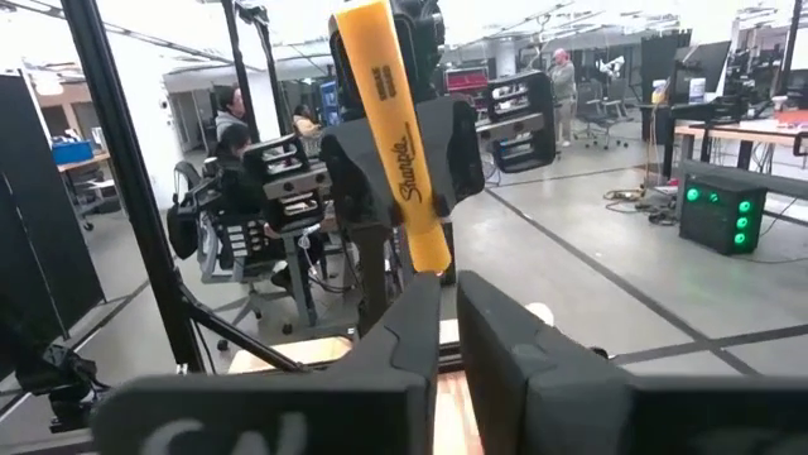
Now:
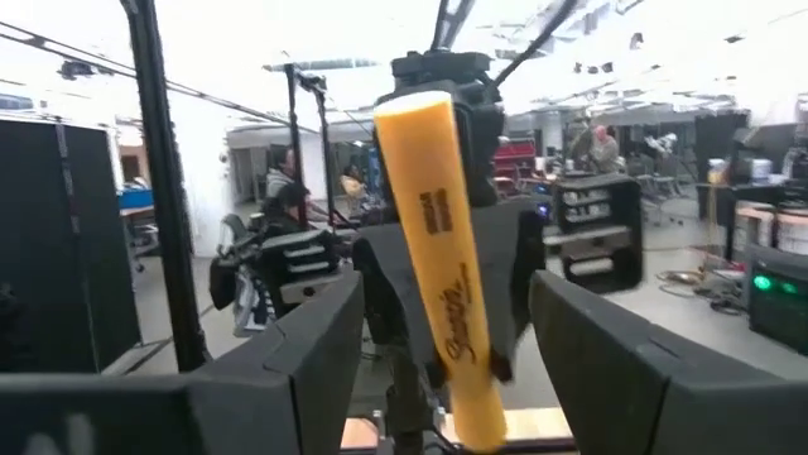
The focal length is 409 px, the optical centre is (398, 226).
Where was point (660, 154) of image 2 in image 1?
[609, 78]
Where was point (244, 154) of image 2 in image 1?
[185, 99]
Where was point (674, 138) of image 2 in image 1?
[622, 61]
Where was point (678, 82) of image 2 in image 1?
[626, 2]
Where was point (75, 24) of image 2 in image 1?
out of view
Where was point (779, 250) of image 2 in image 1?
[708, 164]
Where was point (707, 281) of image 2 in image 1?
[647, 197]
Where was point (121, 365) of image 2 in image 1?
[88, 323]
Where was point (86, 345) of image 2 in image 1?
[47, 306]
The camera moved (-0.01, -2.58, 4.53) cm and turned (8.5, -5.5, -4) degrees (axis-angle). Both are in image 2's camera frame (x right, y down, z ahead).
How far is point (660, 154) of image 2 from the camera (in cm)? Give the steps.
In image 1: (609, 78)
Lens distortion: small
Corrected for the turn = (609, 78) rotated by (-8.5, 5.5, 4) degrees = (660, 154)
Disparity in x = 660 − 660 = 0 px, too small to triangulate
Estimated depth ≈ 522.7 cm
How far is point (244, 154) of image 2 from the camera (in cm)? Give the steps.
In image 1: (185, 99)
Lens distortion: small
Corrected for the turn = (185, 99) rotated by (-8.5, 5.5, 4) degrees = (246, 155)
Disparity in x = 246 − 244 = 2 px, too small to triangulate
Estimated depth ≈ 503.8 cm
